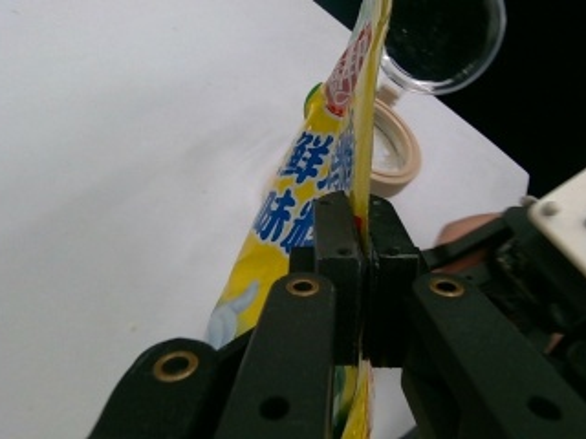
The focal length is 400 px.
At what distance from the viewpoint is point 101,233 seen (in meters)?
0.243

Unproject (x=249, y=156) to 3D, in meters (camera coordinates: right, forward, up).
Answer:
(-0.034, 0.325, 0.051)

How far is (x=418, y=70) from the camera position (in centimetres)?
27.2

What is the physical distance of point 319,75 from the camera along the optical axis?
0.425 meters

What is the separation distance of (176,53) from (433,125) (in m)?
0.295

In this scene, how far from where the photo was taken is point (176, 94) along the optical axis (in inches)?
12.88

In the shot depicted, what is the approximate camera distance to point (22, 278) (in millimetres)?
214

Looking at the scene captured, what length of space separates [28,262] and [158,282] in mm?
68

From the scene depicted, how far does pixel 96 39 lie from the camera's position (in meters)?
0.322

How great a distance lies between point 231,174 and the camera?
1.009ft

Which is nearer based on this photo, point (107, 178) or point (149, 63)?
point (107, 178)

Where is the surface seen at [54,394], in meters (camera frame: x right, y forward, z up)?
(-0.114, 0.193, -0.084)

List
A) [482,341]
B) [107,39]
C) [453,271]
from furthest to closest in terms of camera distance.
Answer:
1. [107,39]
2. [453,271]
3. [482,341]

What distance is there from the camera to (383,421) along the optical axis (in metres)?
0.254

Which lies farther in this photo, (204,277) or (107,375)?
(204,277)

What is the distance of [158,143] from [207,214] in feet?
0.219

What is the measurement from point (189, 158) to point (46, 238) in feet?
0.359
